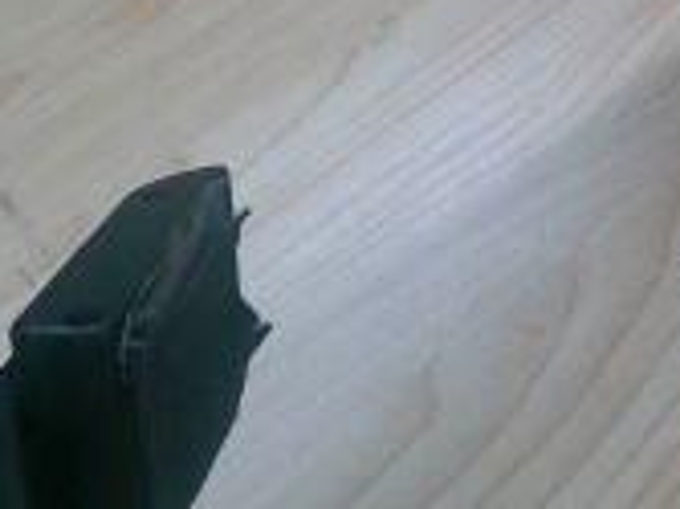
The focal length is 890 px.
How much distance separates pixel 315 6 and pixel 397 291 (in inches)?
4.25

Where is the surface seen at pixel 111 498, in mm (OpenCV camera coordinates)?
(-20, 22, 81)

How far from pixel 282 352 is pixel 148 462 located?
156 mm

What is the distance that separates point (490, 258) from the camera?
24.5 centimetres

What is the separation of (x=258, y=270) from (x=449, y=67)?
0.091 meters

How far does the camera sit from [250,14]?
0.294 metres

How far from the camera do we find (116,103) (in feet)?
0.917

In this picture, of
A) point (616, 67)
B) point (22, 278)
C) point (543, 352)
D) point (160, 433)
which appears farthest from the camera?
point (616, 67)

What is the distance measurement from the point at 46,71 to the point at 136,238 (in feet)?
0.702

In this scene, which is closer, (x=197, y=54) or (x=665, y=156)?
(x=665, y=156)

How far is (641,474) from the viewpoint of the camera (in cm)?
21.5

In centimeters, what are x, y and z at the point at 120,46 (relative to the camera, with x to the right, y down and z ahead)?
(-6.9, -6.6, 29.0)

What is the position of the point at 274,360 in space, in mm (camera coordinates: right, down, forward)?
(-17, 28, 236)

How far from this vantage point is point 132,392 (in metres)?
0.078

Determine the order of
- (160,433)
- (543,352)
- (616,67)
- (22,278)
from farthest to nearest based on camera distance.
(616,67), (22,278), (543,352), (160,433)

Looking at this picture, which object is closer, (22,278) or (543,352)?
(543,352)

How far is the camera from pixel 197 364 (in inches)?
3.65

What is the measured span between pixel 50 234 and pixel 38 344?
0.623 ft

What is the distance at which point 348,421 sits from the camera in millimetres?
226

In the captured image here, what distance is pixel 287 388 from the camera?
0.232 meters

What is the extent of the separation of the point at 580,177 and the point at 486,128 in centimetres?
3.2

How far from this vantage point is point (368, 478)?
0.219m
